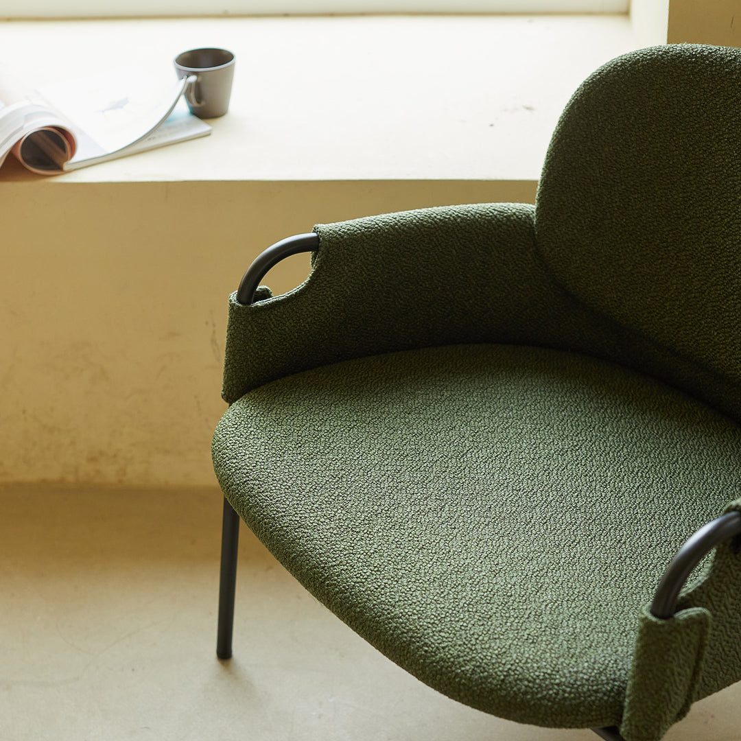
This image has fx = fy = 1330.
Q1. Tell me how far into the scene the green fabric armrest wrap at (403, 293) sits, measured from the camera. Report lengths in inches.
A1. 63.8 in.

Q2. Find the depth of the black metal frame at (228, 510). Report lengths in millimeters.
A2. 1630 mm.

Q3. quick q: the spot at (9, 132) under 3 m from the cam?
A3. Yes.

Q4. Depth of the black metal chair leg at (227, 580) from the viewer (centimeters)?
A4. 171.0 cm.

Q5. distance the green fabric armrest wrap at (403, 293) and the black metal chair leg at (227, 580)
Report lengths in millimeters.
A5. 436 mm.

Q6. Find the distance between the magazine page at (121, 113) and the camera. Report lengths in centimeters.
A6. 195.7 cm.

